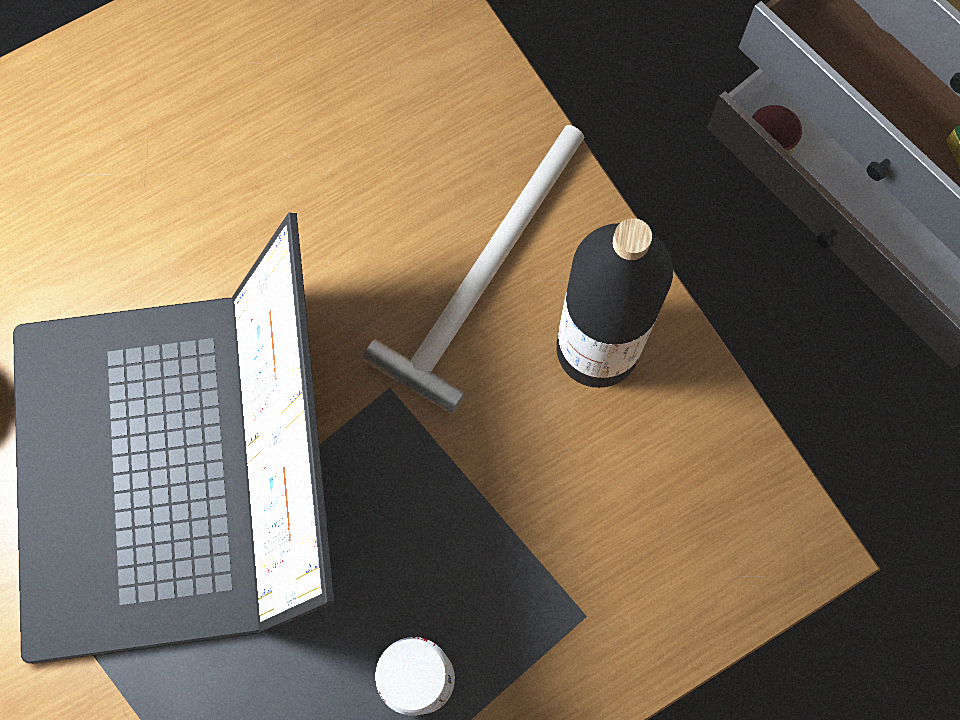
The hammer near column 473, row 286 and the bottle near column 612, row 302 are 27 centimeters apart.
Measured point to point, the laptop near column 170, row 470 and the spot at column 208, row 494 are 5 centimeters apart.
The spot at column 201, row 354 is at a depth of 124 centimeters.
Of the jar near column 414, row 676 and the spot at column 486, row 311, the one sitting further away is the spot at column 486, row 311.
The scene depth at the spot at column 221, row 545 is 118 centimeters.
The depth offset of the spot at column 769, row 719 relative to the laptop near column 170, row 470 is 60 centimeters.
The jar near column 414, row 676 lies at a distance from the spot at column 653, row 362 of about 43 centimeters.
